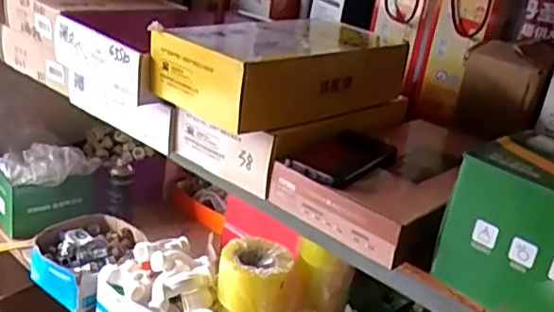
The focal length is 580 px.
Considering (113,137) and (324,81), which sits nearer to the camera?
(324,81)

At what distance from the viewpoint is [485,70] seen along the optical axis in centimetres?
87.6

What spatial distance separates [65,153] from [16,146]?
134 mm

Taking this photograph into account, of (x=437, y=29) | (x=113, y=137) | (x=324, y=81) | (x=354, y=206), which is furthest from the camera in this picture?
(x=113, y=137)

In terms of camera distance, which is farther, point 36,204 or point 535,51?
point 36,204

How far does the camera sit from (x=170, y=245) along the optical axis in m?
1.217

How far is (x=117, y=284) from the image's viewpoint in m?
1.142

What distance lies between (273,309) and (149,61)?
54.3cm

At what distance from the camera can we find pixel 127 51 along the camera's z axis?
0.741 m

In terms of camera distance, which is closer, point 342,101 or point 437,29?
point 342,101

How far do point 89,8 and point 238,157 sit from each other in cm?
40.9

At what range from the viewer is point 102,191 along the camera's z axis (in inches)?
56.30

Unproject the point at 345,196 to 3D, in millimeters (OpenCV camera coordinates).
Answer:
(76, 44, 643)

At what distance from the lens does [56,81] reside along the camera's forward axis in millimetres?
960

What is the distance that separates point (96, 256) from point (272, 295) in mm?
427

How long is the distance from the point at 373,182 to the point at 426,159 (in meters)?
0.363

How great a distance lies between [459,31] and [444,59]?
68 millimetres

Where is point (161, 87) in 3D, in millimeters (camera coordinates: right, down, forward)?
(-150, -89, 754)

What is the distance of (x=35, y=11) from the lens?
89.2 cm

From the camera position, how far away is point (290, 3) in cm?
116.3

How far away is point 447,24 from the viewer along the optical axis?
100.6cm

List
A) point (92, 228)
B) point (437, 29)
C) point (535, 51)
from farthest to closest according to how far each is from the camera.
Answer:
point (92, 228), point (437, 29), point (535, 51)

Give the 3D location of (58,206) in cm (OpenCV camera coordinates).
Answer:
(-53.5, 12.4, 142.4)
